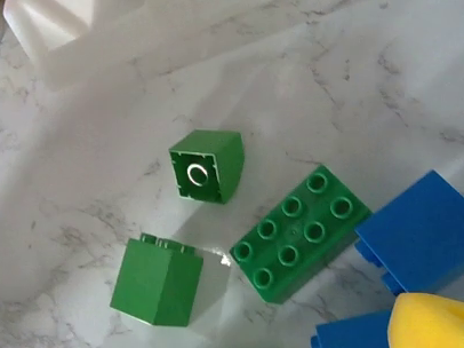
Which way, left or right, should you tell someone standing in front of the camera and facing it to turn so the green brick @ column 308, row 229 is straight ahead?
left
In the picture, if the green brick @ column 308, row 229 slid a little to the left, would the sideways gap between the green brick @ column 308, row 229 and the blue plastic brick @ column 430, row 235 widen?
yes
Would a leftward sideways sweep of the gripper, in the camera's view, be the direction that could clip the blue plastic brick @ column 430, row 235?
no
